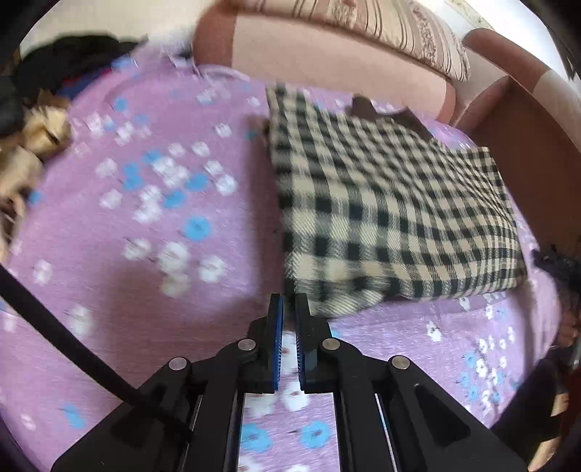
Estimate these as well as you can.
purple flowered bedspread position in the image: (x=145, y=225)
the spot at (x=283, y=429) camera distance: 11.0 cm
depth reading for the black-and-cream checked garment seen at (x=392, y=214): 17.8 cm
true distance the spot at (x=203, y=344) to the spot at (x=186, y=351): 1.4 cm
